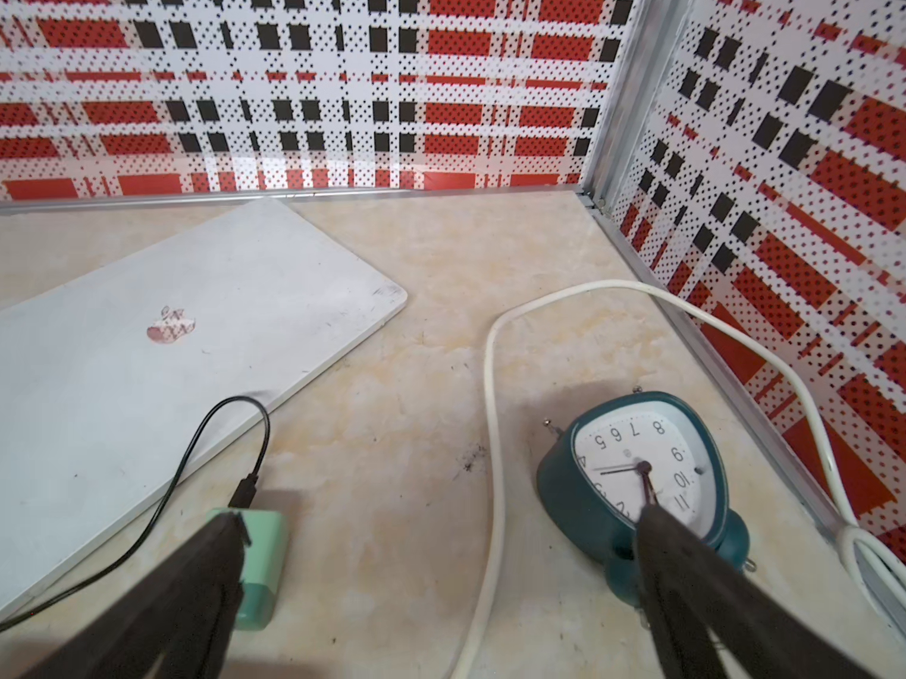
Looking at the wrist camera feed, what's the up/down separation between the laptop charger at (269, 565) and the gripper's pointing line?
1) 0.10 meters up 2) 0.10 meters down
2
Is the white laptop at (74, 398) less than 0.2 meters from the gripper's fingertips?
1) Yes 2) No
2
How should I move, left or right, to get my gripper in line with the laptop charger at (269, 565)?
1) right 2) left
2
Along the gripper's pointing direction, would the laptop charger at (269, 565) lie beyond a 0.03 meters advance?
1) No 2) Yes
2
